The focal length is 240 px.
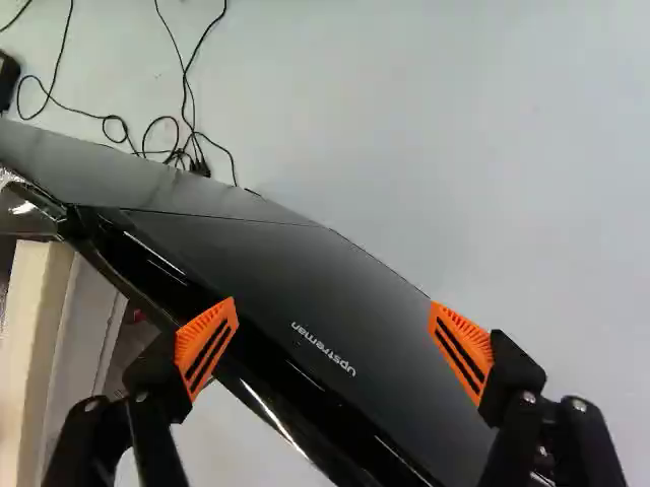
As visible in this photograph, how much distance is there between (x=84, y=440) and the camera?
0.276 ft

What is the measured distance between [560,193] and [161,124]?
1643 mm

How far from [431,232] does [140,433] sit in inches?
35.36

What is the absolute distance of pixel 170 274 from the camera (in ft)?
0.630

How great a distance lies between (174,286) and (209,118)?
45.96 inches

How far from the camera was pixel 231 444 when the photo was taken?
112.2cm

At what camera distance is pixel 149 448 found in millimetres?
84

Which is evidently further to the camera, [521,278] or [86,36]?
[86,36]

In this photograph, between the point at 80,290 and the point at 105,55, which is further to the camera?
the point at 105,55

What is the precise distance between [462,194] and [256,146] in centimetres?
83.4

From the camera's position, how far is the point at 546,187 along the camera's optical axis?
2.548ft

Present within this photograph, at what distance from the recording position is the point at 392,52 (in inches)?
33.97

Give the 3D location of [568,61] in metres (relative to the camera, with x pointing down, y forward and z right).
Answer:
(-0.604, 0.733, 0.734)

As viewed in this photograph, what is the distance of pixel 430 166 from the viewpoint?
86.1 cm

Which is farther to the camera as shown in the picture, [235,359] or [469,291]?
[469,291]

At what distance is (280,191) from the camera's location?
1019 mm

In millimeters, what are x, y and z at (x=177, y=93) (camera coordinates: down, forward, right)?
(-736, 1109, -728)

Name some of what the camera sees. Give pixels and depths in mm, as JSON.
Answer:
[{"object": "floor", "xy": [488, 123], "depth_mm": 806}]
